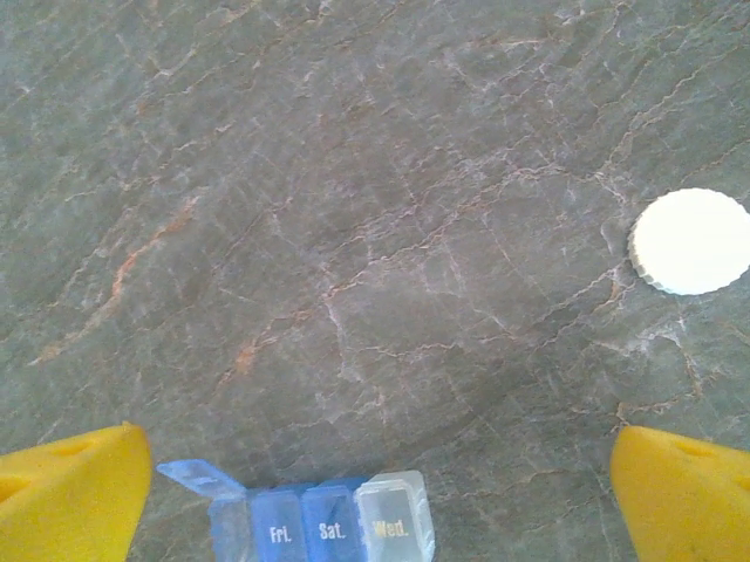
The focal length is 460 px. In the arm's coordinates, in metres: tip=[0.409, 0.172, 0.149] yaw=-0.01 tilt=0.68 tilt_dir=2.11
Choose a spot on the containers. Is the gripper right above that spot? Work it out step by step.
Containers: at (316, 521)
Going straight down, the gripper lands at: (490, 382)
Gap right in the image ≈ -0.077 m
Gap up in the image ≈ -0.065 m
Image right, in the arm's axes = (cos(yaw), sin(yaw)) = (cos(-0.01), sin(-0.01)) = (1.000, -0.010)
Image up, in the arm's axes = (-sin(yaw), cos(yaw)) = (0.010, 1.000)
Move = gap right × image right + gap up × image up = -0.077 × (1.000, -0.010) + (-0.065) × (0.010, 1.000) = (-0.078, -0.064) m
Goal = tip + move = (0.409, 0.172) + (-0.078, -0.064) = (0.331, 0.108) m
Length of the move = √((-0.078)² + (-0.064)²) = 0.101 m
Lined up (within 0.02 m)? 0.101 ≥ 0.02, so no
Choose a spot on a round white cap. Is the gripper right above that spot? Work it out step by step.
Round white cap: at (690, 242)
Going straight down, the gripper lands at: (490, 382)
Gap right in the image ≈ 0.080 m
Gap up in the image ≈ 0.058 m
Image right, in the arm's axes = (cos(yaw), sin(yaw)) = (cos(-0.01), sin(-0.01)) = (1.000, -0.010)
Image up, in the arm's axes = (-sin(yaw), cos(yaw)) = (0.010, 1.000)
Move = gap right × image right + gap up × image up = 0.080 × (1.000, -0.010) + 0.058 × (0.010, 1.000) = (0.081, 0.057) m
Goal = tip + move = (0.409, 0.172) + (0.081, 0.057) = (0.490, 0.229) m
Length of the move = √(0.081² + 0.057²) = 0.099 m
Lined up (within 0.02 m)? 0.099 ≥ 0.02, so no
